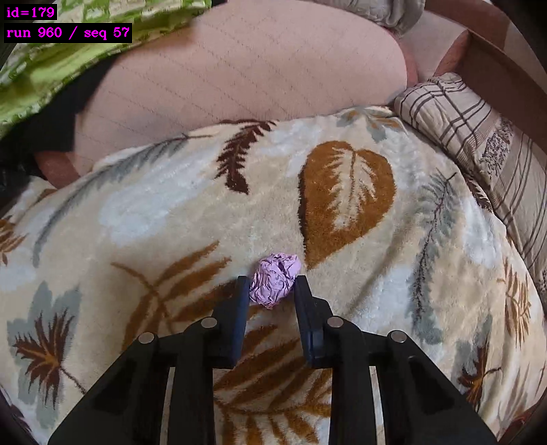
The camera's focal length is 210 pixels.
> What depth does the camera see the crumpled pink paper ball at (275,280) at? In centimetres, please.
About 11.1 cm from the camera.
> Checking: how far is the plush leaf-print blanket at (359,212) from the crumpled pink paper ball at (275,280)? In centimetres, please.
My estimate is 10.3 cm.
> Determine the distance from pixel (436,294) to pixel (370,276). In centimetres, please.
7.3 cm
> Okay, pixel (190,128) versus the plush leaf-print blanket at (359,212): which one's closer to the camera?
I'd say the plush leaf-print blanket at (359,212).
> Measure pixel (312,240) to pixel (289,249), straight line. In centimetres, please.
Approximately 2.0 cm.
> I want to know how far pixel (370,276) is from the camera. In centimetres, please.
Depth: 13.7 cm.
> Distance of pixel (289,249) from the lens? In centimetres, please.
About 14.4 cm.
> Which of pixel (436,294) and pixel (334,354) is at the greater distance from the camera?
That would be pixel (436,294).
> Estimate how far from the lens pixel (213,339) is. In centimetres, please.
The depth is 7.2 cm.
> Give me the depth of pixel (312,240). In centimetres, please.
Roughly 15.0 cm.
